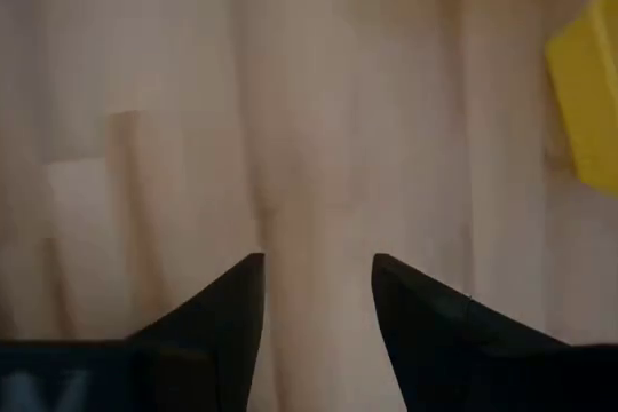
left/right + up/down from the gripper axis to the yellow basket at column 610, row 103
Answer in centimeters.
16 centimeters to the right / 4 centimeters up
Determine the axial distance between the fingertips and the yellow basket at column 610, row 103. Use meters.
0.10 meters
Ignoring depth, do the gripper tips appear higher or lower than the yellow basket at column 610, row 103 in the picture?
lower
